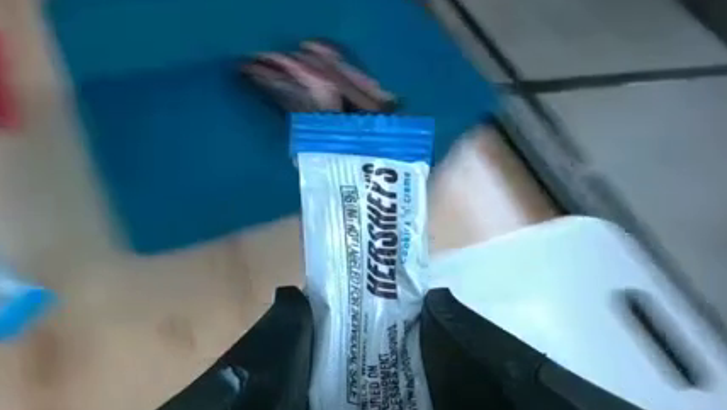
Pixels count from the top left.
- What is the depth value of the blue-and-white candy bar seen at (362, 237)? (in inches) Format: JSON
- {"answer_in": 3.9}
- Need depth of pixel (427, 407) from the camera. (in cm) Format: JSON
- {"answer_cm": 9.5}
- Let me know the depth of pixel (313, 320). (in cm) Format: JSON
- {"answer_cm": 9.3}
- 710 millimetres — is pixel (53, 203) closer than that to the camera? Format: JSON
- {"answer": true}
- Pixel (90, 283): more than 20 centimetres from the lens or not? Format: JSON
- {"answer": true}
